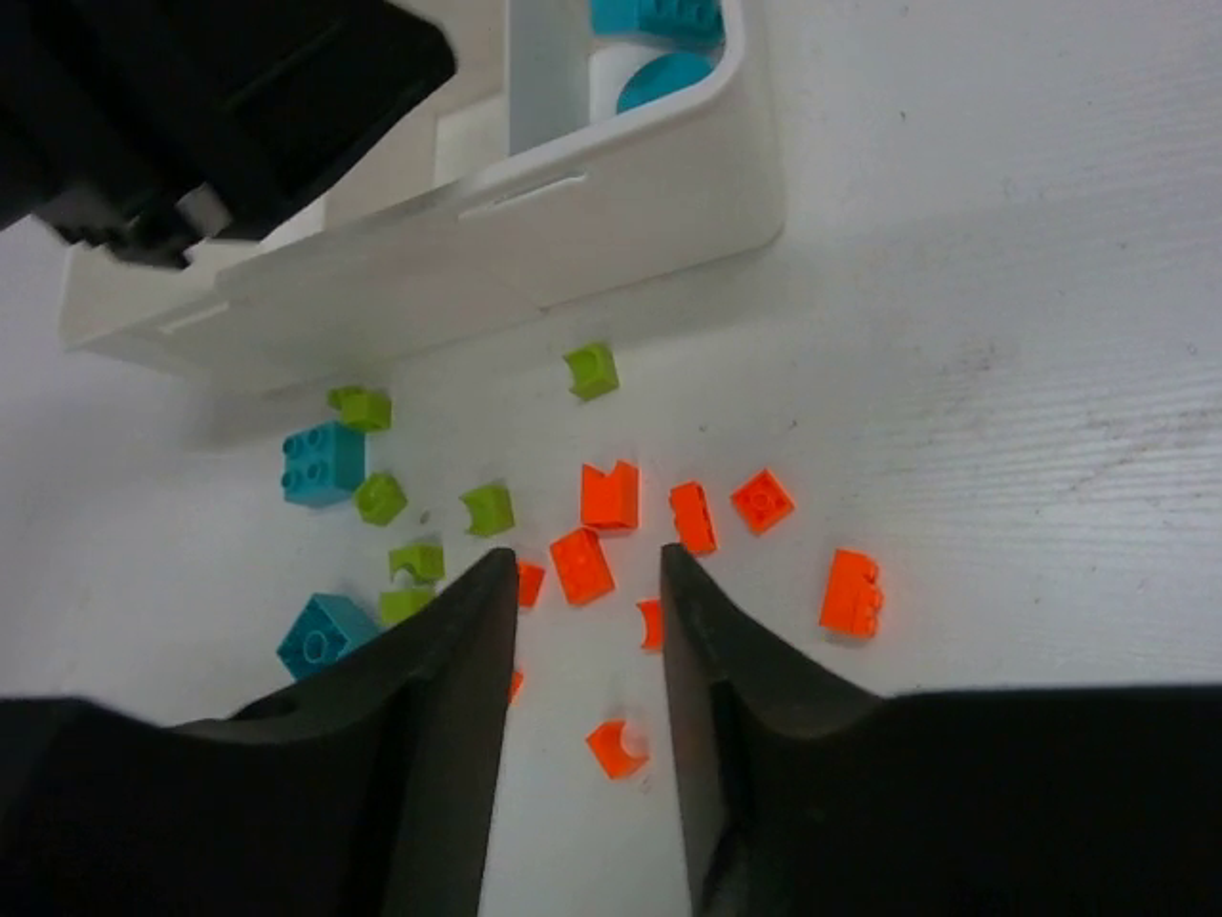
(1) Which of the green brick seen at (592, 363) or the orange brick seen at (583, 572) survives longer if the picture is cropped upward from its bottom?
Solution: the green brick
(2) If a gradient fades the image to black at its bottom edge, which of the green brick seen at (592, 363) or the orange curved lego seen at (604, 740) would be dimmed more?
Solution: the orange curved lego
